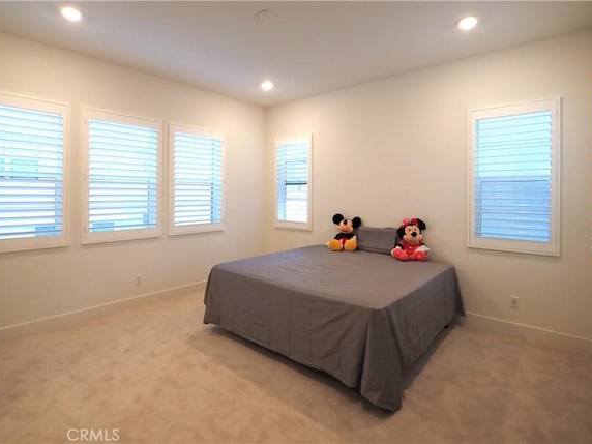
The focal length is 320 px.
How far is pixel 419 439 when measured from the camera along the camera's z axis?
5.70 ft

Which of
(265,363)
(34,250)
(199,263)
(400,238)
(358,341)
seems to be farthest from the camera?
(199,263)

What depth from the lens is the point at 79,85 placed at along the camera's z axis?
125 inches

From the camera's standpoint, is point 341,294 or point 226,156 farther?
point 226,156

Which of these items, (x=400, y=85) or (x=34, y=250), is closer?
(x=34, y=250)

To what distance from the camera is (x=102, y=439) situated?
1.68 meters

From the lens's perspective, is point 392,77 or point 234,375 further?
point 392,77

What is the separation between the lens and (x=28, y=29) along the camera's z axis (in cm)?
269

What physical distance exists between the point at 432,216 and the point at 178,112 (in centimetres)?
326

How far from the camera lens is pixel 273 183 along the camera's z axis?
508 centimetres

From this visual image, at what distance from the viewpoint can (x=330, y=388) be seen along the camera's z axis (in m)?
2.18

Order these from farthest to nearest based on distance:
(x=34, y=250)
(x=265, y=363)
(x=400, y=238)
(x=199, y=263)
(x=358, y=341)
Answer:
(x=199, y=263) → (x=400, y=238) → (x=34, y=250) → (x=265, y=363) → (x=358, y=341)

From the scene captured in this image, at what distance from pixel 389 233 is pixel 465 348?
1385 mm

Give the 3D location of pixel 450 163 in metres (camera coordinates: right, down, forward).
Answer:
(1.60, -0.61, 3.39)

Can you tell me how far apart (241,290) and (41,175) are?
2176 mm

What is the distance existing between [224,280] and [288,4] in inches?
90.6

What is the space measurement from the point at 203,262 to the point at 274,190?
1.56 m

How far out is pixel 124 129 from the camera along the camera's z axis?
3.51 meters

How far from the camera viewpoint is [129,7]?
242 cm

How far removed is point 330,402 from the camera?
2.04 metres

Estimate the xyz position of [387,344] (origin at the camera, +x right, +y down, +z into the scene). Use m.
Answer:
(0.55, 0.73, 1.95)

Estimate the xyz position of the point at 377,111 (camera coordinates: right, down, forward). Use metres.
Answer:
(0.98, -1.34, 3.92)

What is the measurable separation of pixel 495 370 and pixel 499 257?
1130 mm
